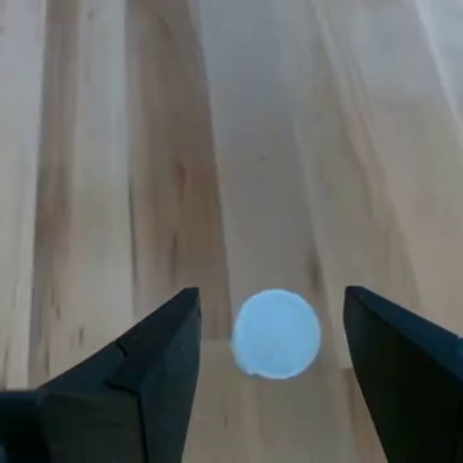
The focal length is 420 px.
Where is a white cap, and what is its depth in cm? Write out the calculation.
Location: (275, 332)
Endpoints: (275, 288), (275, 378)
Size in the image = 378 - 288 = 90 px
Actual size ≈ 2.6 cm
Distance from the camera = focal length * actual size / size in the image = 420 * 2.6 / 90 = 12.1 cm
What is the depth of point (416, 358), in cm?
7.1
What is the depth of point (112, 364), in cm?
6.5
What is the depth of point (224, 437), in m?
0.167
